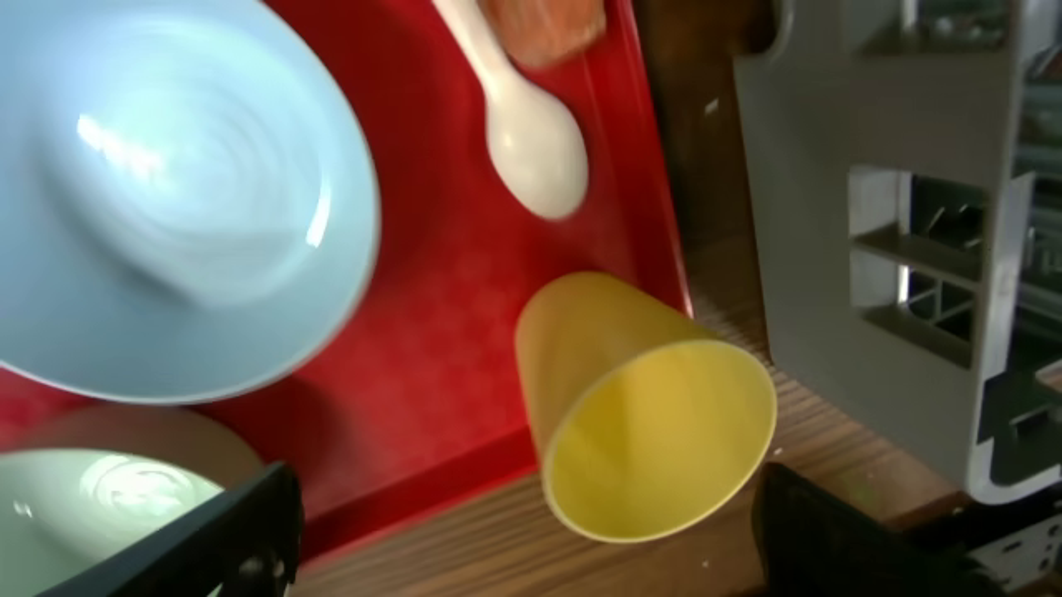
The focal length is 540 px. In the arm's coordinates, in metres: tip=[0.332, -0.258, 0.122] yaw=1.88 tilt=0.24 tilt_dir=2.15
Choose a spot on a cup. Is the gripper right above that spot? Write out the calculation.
Cup: pixel (654, 413)
Where the gripper would land: (453, 264)
Error right in the picture: about 0.066 m
Error up in the picture: about -0.046 m
Picture right, in the arm's axes = (cos(yaw), sin(yaw)) = (cos(1.88), sin(1.88)) = (-0.304, 0.953)
Picture up, in the arm's axes = (-sin(yaw), cos(yaw)) = (-0.953, -0.304)
Move = error right * picture right + error up * picture up = 0.066 * (-0.304, 0.953) + (-0.046) * (-0.953, -0.304) = (0.024, 0.077) m
New position = tip + move = (0.332, -0.258) + (0.024, 0.077) = (0.356, -0.181) m
Length of the move = sqrt(0.024^2 + 0.077^2) = 0.081 m
Lined up (within 0.02 m)? 0.081 >= 0.02, so no
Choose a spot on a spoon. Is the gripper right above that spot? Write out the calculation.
Spoon: pixel (531, 123)
Where the gripper would land: (453, 264)
Error right in the picture: about 0.028 m
Error up in the picture: about 0.053 m
Picture right, in the arm's axes = (cos(yaw), sin(yaw)) = (cos(1.88), sin(1.88)) = (-0.304, 0.953)
Picture up, in the arm's axes = (-sin(yaw), cos(yaw)) = (-0.953, -0.304)
Move = error right * picture right + error up * picture up = 0.028 * (-0.304, 0.953) + 0.053 * (-0.953, -0.304) = (-0.059, 0.011) m
New position = tip + move = (0.332, -0.258) + (-0.059, 0.011) = (0.273, -0.247) m
Length of the move = sqrt((-0.059)^2 + 0.011^2) = 0.060 m
Lined up (within 0.02 m)? 0.060 >= 0.02, so no
